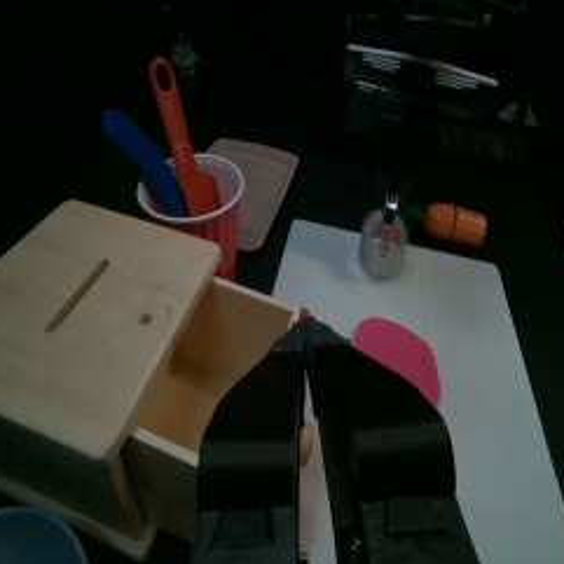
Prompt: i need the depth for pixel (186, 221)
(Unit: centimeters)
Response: 33.0 cm

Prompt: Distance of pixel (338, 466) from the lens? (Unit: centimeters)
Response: 10.8 cm

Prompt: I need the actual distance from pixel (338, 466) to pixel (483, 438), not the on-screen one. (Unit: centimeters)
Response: 27.1 cm

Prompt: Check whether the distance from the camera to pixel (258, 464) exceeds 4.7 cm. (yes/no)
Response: yes

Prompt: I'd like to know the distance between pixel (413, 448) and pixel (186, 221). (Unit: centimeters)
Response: 29.0 cm

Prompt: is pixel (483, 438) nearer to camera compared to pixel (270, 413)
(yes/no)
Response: no

